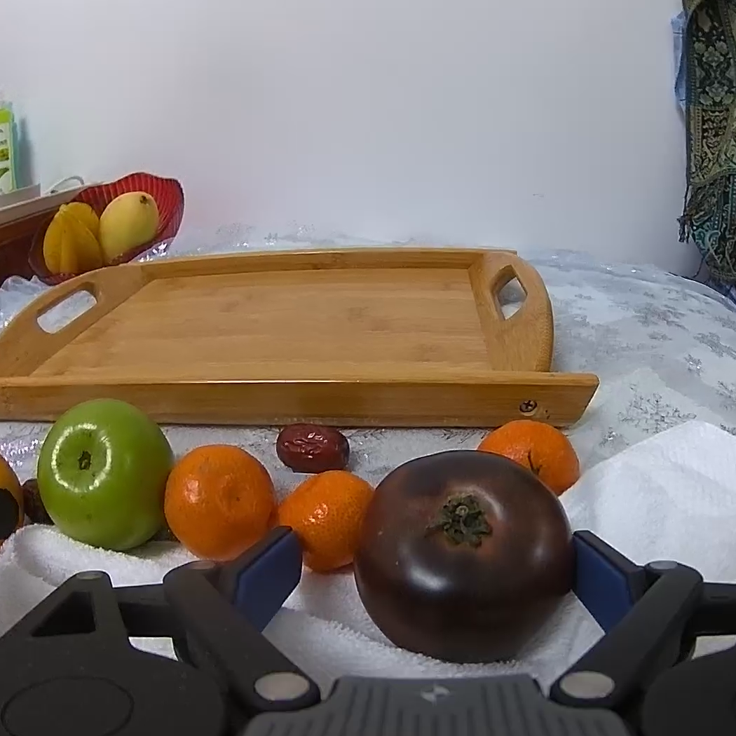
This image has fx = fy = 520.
the dark tomato width, estimated (m) ... 0.060
